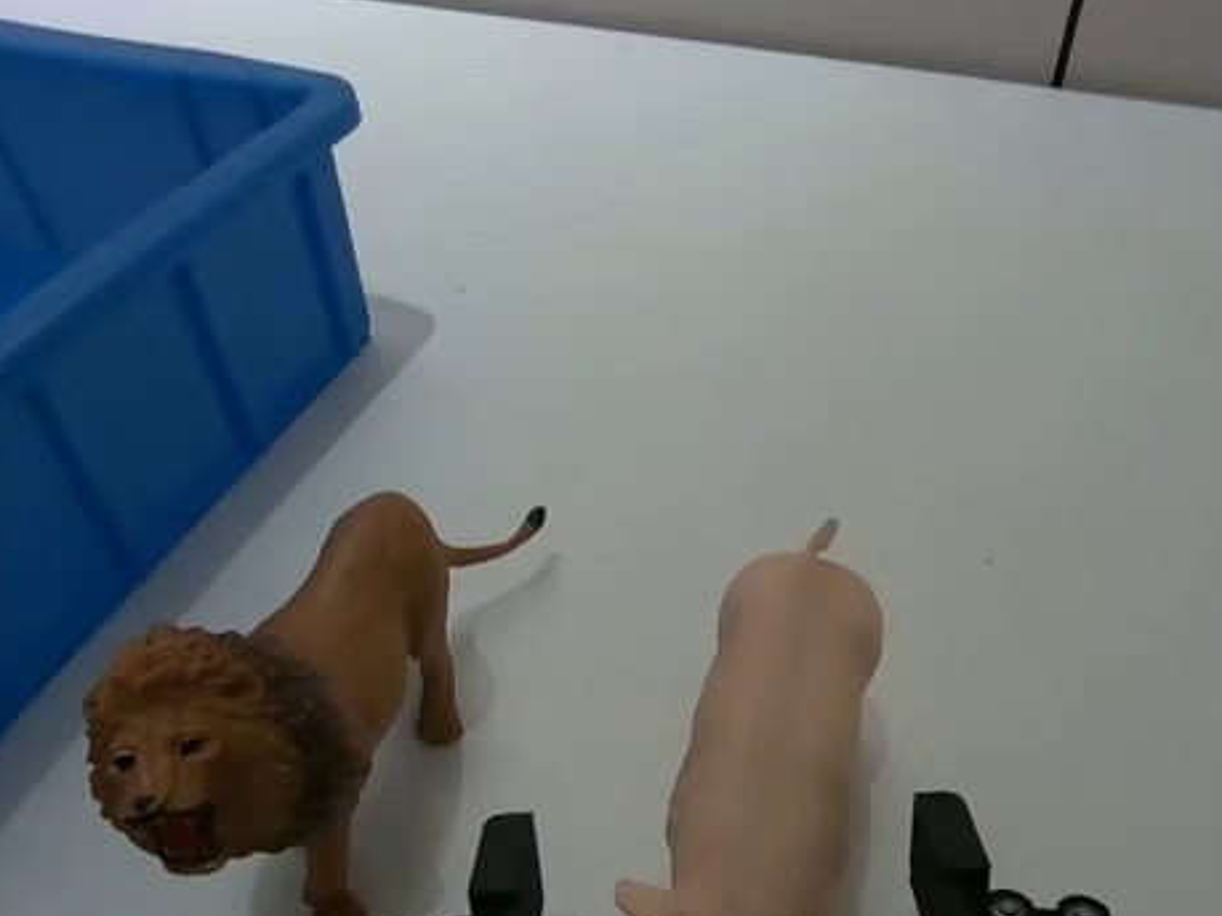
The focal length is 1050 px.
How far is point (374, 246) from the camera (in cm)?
34.8
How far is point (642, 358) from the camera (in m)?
0.305
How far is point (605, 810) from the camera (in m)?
0.204
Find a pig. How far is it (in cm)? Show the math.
Pixel: (773, 704)
Edges: (682, 763), (849, 825)
Span in the image = sqrt((849 - 682)^2 + (825 - 763)^2) = 178 px
Actual span: about 2.8 cm
Depth = focal length * actual span / span in the image = 1050 * 2.8 / 178 = 16.5 cm
